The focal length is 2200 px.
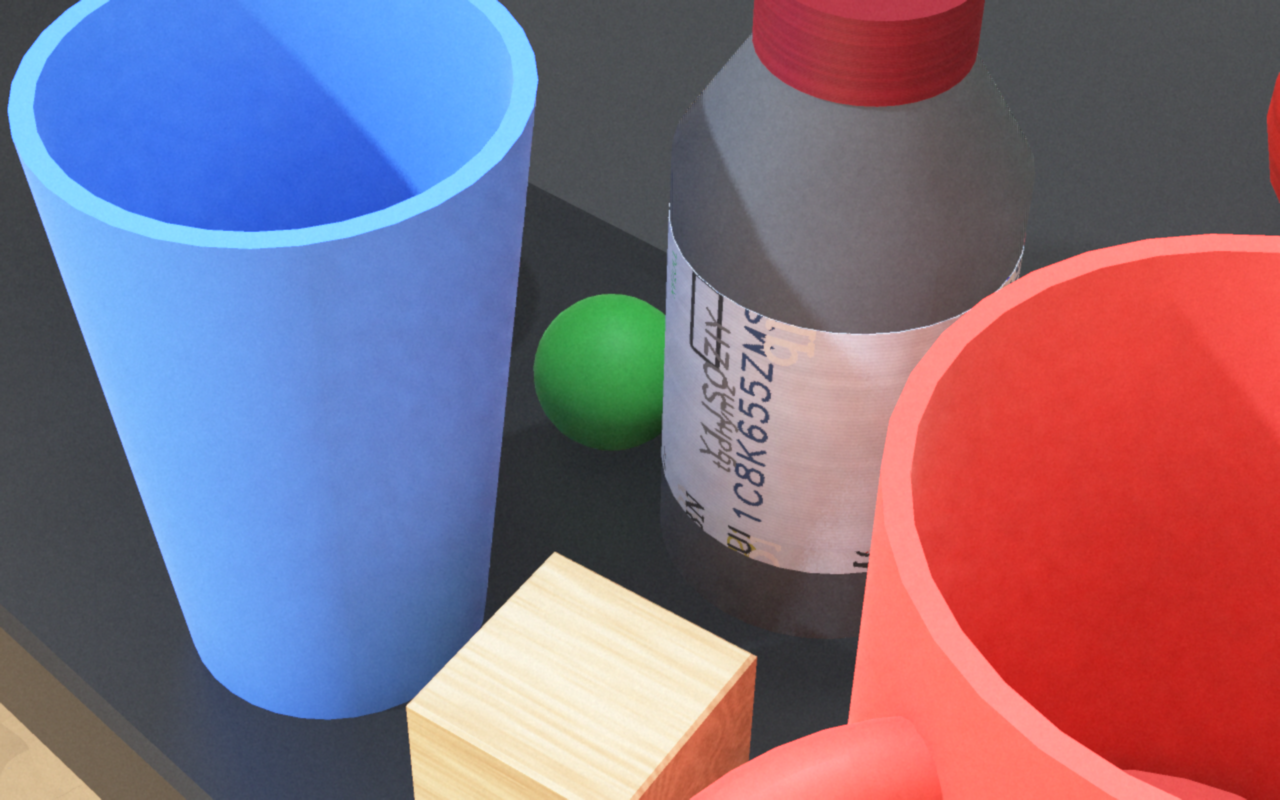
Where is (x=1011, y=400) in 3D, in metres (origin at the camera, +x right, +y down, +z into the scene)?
(0.043, 0.000, 0.254)

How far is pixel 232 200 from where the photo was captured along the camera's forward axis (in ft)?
1.035

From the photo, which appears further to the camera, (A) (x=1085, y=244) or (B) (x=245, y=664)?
(A) (x=1085, y=244)

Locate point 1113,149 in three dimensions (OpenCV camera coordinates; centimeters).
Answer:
(9.0, -4.8, 41.8)

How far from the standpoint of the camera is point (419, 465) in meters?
0.289

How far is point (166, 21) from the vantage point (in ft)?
0.967

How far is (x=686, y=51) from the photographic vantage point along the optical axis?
0.439 m

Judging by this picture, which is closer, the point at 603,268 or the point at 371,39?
the point at 371,39

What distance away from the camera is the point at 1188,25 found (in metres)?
0.449

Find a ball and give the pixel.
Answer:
[604, 372]

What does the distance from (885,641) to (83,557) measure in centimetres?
16.9

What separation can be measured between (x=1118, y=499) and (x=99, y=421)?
178mm

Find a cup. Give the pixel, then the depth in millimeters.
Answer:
(304, 345), 264 millimeters

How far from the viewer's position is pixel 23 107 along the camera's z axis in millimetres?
269

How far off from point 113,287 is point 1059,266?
0.111 metres

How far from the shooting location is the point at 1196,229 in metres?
0.401

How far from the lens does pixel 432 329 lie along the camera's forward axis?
0.891 ft

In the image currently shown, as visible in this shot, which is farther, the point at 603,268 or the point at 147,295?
the point at 603,268

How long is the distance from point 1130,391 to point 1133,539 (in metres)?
0.027
